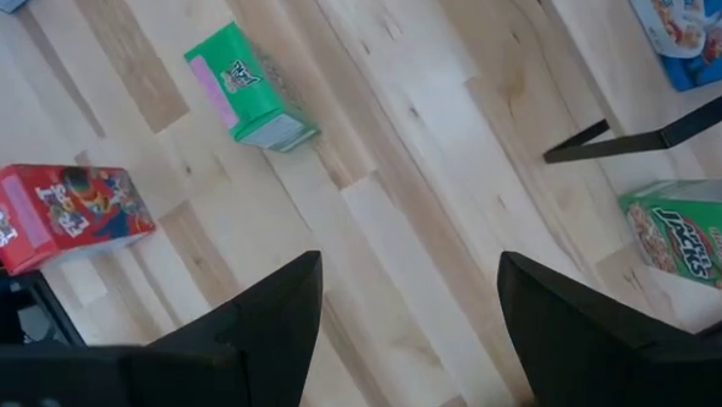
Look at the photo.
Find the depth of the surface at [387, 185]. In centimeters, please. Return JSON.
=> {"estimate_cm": 38.8}
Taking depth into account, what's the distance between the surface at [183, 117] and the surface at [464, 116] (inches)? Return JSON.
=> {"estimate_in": 11.1}
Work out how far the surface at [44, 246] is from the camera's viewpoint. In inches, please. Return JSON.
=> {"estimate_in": 11.4}
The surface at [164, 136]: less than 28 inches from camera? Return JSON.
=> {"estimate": true}
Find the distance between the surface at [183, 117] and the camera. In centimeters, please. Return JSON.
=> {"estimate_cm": 40.3}
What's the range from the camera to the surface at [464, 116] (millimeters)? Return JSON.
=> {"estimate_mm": 377}
